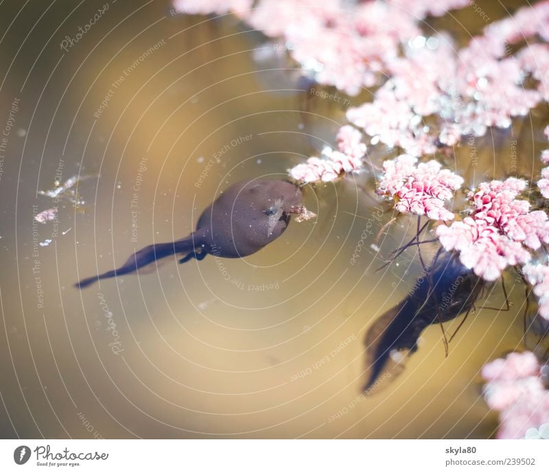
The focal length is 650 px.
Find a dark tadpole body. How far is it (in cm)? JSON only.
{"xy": [226, 227], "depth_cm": 10.2}
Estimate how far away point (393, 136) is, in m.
0.10
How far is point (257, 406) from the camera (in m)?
0.10
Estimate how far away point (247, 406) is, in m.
0.10
